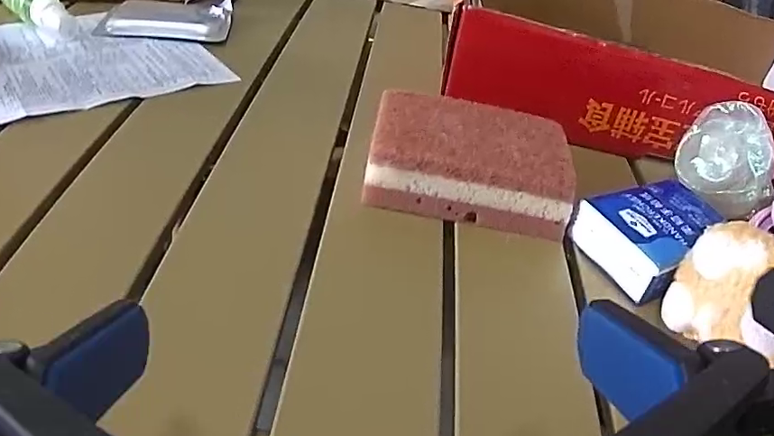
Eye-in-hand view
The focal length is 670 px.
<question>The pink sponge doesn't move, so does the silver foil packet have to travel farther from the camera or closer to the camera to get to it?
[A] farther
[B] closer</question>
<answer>B</answer>
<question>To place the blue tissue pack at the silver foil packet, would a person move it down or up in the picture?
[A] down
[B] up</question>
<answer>B</answer>
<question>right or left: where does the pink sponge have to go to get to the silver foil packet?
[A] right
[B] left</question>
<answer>B</answer>
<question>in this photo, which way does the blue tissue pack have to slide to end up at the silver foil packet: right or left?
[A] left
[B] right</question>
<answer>A</answer>
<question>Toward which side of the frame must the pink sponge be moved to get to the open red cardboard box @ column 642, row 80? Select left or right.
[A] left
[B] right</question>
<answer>B</answer>
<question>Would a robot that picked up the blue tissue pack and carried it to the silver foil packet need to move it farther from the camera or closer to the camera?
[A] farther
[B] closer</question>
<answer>A</answer>
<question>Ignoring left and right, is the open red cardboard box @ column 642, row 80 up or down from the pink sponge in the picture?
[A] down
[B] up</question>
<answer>B</answer>
